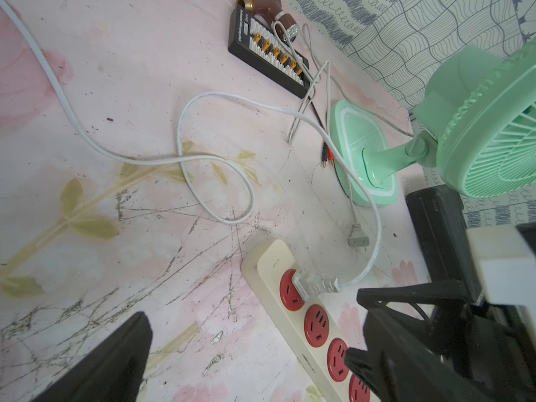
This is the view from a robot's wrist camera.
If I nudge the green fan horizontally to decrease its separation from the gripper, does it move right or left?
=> left
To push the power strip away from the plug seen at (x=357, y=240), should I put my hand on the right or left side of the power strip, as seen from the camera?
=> right
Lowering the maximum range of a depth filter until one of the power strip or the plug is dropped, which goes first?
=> the plug
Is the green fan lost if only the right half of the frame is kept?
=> no
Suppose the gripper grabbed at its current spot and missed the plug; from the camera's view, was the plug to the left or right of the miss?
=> right
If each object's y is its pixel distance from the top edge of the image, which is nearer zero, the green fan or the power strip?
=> the green fan
